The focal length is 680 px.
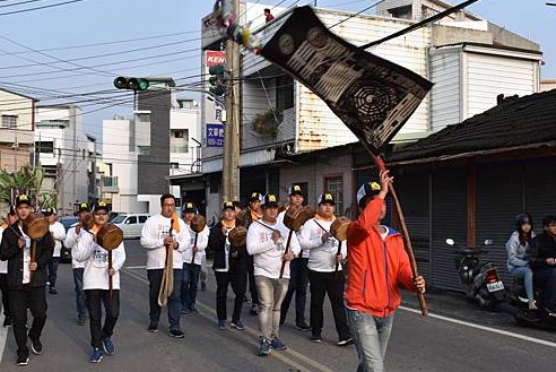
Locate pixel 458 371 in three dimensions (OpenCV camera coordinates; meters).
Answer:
(1.92, 1.98, 7.22)

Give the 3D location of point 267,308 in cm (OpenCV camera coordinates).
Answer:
(-13, 147, 821)

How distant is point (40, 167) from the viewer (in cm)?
6072

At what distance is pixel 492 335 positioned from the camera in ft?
30.9

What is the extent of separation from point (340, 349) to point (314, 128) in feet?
52.8

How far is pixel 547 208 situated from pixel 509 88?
39.3 feet

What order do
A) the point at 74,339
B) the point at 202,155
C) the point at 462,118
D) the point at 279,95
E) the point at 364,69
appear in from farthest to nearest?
1. the point at 202,155
2. the point at 279,95
3. the point at 462,118
4. the point at 74,339
5. the point at 364,69

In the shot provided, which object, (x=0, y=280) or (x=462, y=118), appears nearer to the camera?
(x=0, y=280)

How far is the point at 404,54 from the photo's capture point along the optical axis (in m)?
23.9

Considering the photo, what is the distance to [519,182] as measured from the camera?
13.2m

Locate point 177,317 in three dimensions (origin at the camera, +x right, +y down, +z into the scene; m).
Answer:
(-1.40, 1.84, 9.58)

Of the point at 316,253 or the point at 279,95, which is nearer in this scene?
the point at 316,253

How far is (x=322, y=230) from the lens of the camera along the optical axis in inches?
344

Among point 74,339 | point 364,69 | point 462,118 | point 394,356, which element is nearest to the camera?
point 364,69

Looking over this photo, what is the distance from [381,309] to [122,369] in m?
3.77

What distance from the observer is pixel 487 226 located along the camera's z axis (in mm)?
13961

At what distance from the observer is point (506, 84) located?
2325 centimetres

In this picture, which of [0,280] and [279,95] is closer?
[0,280]

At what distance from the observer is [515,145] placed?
1188 centimetres

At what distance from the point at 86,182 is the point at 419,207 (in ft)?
213

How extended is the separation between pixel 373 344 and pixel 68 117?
72856 millimetres

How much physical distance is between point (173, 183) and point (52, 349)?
30.8 meters

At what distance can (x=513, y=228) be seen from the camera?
521 inches
